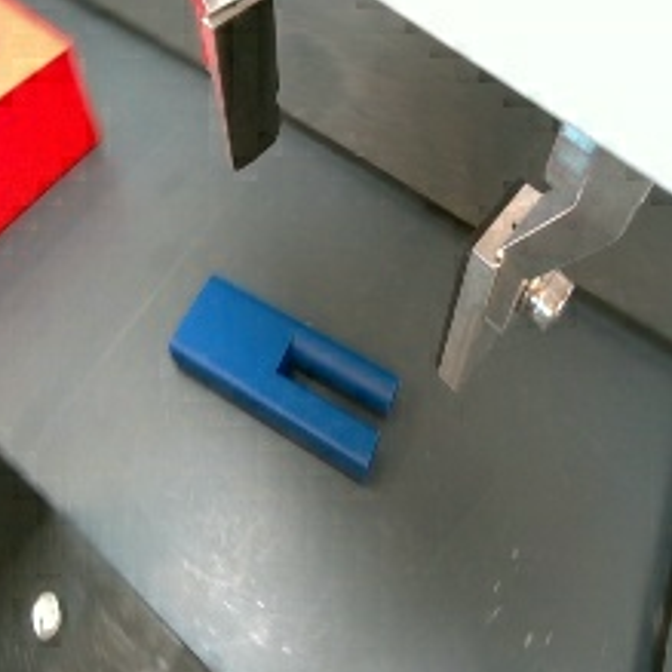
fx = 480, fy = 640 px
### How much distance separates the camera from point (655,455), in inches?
8.6 inches

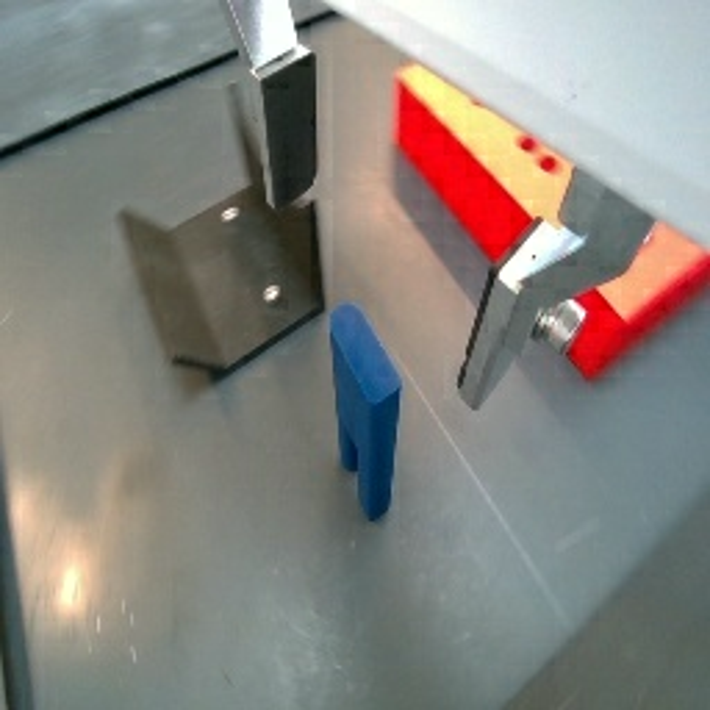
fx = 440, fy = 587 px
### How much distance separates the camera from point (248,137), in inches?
12.3 inches

